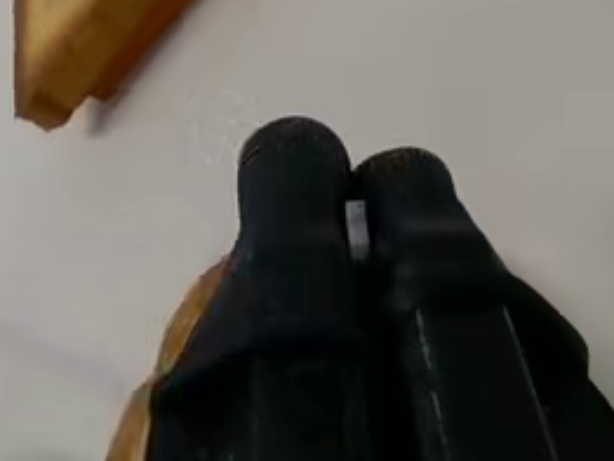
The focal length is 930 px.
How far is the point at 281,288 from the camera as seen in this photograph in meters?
0.071

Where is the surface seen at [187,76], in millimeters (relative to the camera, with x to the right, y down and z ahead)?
(-40, -52, 306)

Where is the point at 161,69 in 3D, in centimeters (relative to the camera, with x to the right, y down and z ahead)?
(-5.2, -5.7, 32.2)

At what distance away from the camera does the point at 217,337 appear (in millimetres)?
68

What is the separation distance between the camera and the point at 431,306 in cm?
7.1

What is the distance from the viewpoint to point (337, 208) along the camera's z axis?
3.43 inches

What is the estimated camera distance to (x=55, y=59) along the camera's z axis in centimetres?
31.9

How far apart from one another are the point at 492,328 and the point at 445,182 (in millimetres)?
27

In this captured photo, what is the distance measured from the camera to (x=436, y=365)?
0.218 ft

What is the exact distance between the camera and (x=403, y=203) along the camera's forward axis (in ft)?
0.285

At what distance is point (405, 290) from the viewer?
0.239 feet

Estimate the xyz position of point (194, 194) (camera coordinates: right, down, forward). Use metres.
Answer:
(-0.034, -0.011, 0.279)

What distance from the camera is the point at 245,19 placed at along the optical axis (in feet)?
0.948

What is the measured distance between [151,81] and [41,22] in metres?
0.053
